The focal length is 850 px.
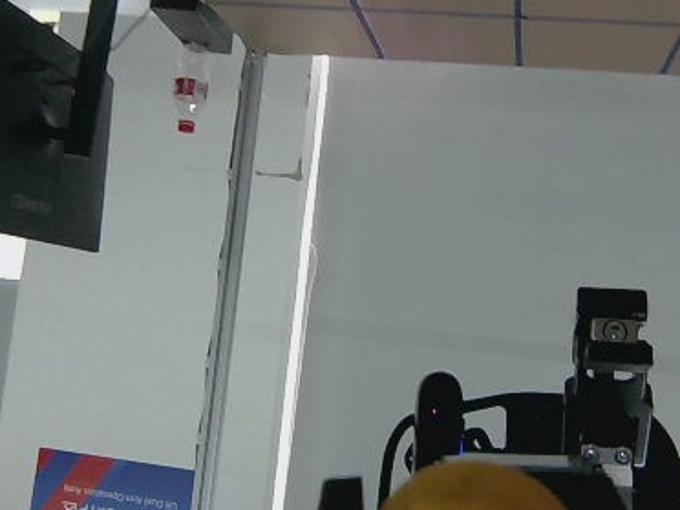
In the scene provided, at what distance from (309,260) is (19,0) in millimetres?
1224

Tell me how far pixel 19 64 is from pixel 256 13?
1.154 ft

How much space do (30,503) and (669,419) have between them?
1.904 metres

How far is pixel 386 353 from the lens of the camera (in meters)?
2.530

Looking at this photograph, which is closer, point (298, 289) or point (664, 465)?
point (664, 465)

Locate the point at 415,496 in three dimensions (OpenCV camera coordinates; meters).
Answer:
(0.013, 0.042, 0.148)

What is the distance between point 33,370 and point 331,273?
0.973 m

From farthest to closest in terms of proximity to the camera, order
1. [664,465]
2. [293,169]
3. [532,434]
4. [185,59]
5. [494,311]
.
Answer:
1. [293,169]
2. [494,311]
3. [185,59]
4. [532,434]
5. [664,465]

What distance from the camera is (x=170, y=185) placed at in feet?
8.793

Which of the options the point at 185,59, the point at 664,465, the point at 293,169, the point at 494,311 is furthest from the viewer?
the point at 293,169

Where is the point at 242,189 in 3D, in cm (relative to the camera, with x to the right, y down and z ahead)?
(-16.8, -11.4, 148.2)

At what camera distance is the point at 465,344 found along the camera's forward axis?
2478 millimetres

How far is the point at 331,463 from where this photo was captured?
8.317 ft

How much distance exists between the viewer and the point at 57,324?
8.923 feet

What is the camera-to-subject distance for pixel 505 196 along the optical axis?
8.162 feet

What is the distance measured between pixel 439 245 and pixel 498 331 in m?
0.306

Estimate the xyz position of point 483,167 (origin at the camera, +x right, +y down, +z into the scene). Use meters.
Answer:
(0.428, -0.262, 2.510)

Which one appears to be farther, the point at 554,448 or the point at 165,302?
the point at 165,302

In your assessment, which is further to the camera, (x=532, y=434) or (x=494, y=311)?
(x=494, y=311)

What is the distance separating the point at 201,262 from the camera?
8.636ft

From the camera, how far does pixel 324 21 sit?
1321 mm

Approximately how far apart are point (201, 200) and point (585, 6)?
1.705 meters

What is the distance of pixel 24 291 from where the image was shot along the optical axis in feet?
9.047
